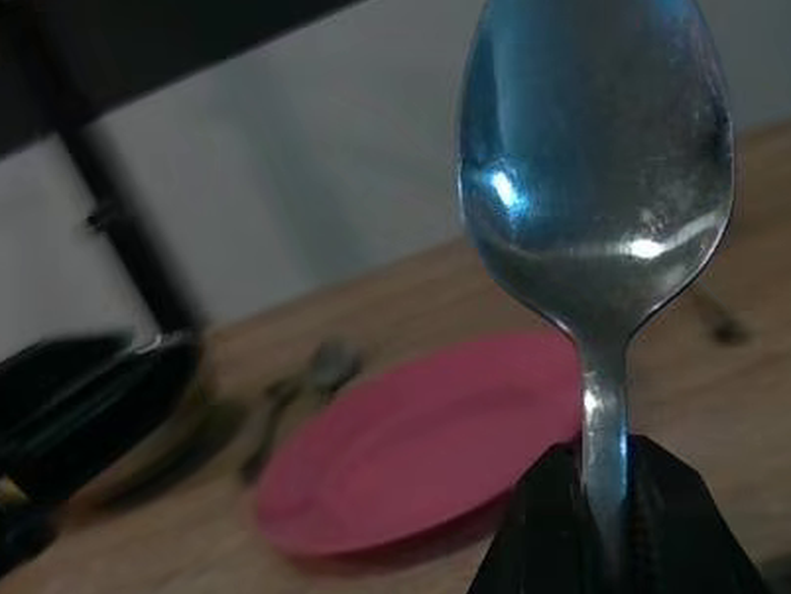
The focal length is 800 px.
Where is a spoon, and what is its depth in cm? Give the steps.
Position in the image: (601, 158)
Edge pixels: (471, 237), (723, 237)
Size in the image = 723 − 471 = 252 px
True size ≈ 3.8 cm
Depth = focal length × true size / size in the image = 800 × 3.8 / 252 = 12.1 cm
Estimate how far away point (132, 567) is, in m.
0.499
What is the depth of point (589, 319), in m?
0.118
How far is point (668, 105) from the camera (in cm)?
12.0
